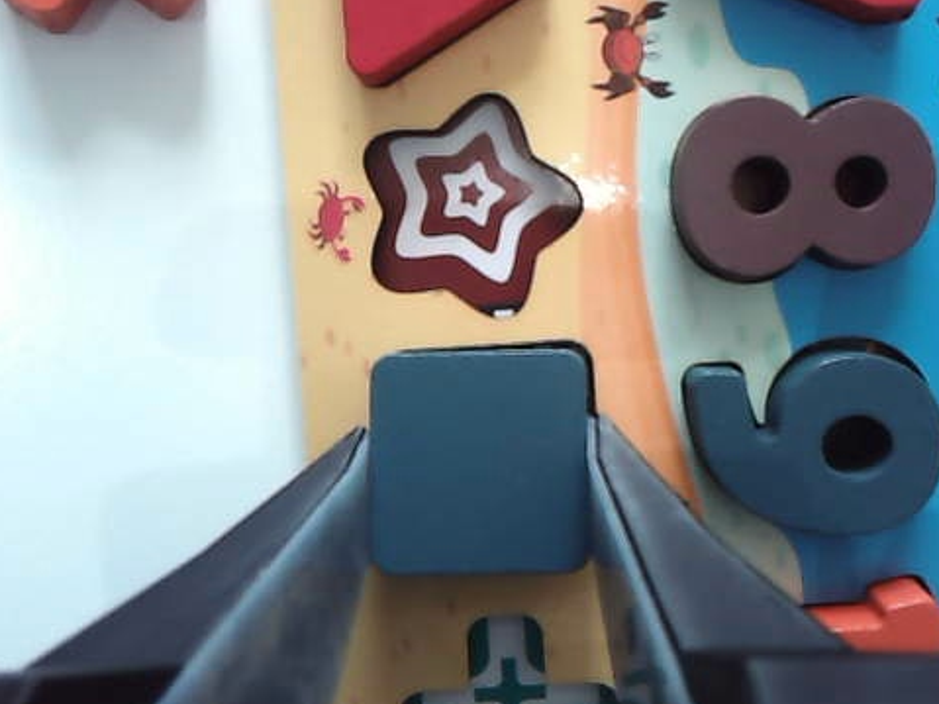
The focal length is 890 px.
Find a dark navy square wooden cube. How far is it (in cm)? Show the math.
Location: (475, 430)
Endpoints: (480, 350), (480, 571)
Size in pixels = 571 - 350 = 221 px
Physical size ≈ 2.8 cm
Distance = focal length * physical size / size in pixels = 890 * 2.8 / 221 = 11.3 cm
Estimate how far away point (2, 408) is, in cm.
14.1
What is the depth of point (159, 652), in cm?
6.5
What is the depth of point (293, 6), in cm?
14.0
